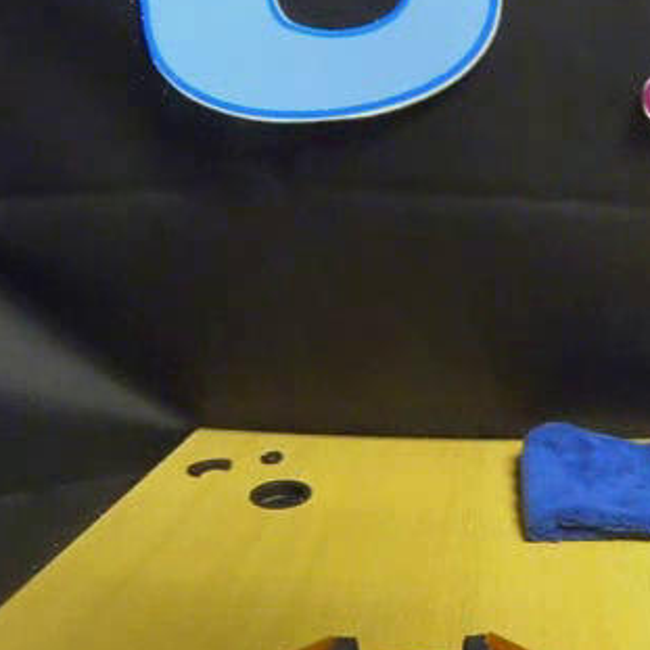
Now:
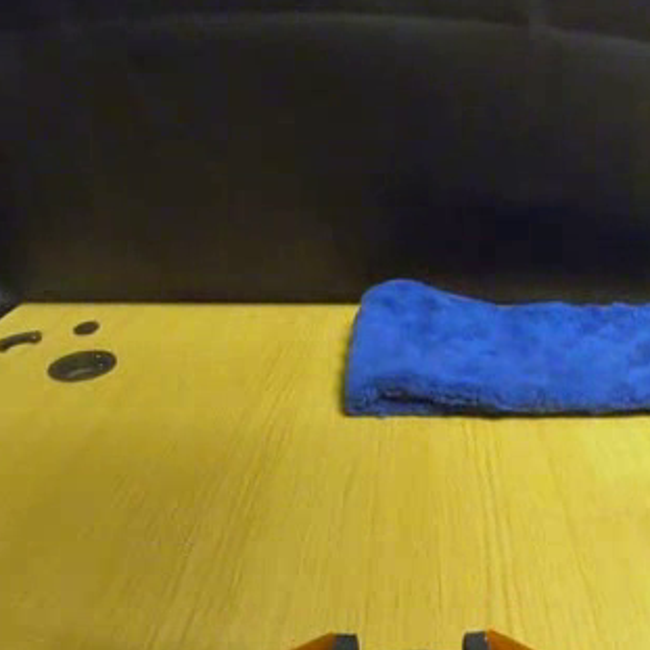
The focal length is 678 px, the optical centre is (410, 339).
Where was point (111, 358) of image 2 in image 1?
[305, 488]
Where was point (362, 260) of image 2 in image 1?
[518, 402]
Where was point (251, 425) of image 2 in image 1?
[443, 550]
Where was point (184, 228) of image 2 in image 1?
[369, 372]
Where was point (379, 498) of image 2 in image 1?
[569, 613]
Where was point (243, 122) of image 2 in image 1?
[430, 285]
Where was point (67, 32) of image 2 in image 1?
[270, 196]
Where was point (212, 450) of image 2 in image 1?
[422, 574]
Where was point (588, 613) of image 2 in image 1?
out of view
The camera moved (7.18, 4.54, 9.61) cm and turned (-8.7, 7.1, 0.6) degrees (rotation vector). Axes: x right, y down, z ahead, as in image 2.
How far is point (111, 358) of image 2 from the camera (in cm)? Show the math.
Same point in image 1: (305, 488)
Lens distortion: too large to triangulate
Depth: about 53.2 cm
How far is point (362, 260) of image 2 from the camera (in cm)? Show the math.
Same point in image 1: (518, 402)
Lens distortion: too large to triangulate
Depth: about 57.5 cm
